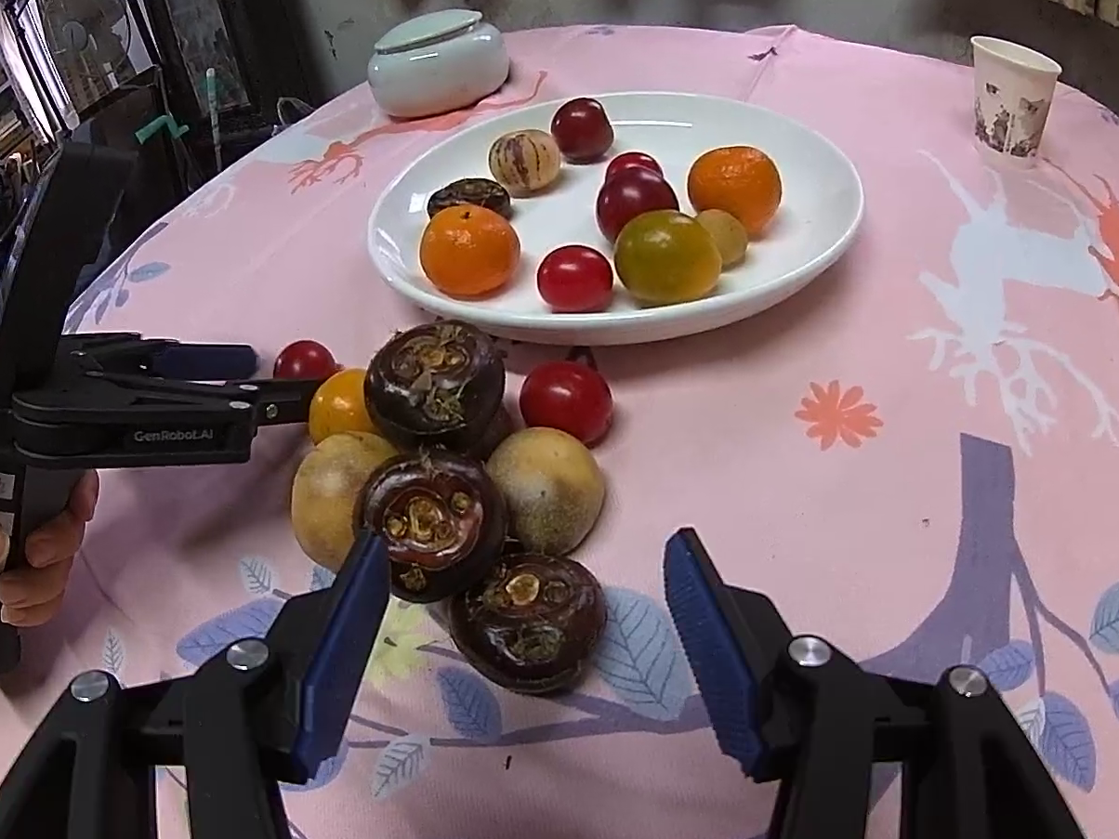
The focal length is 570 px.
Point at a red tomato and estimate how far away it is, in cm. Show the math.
Position in the image: (575, 278)
Opposite edges: (536, 278), (612, 278)
Apparent size = 612 - 536 = 76 px
True size: about 3.1 cm
Distance = focal length * true size / apparent size = 570 * 3.1 / 76 = 23.2 cm
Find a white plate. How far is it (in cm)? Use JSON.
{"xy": [674, 127], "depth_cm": 33.7}
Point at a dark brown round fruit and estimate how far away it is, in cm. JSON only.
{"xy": [529, 631], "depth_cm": 14.0}
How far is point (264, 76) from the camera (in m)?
1.217
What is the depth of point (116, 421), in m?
0.140
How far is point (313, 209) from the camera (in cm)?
38.9
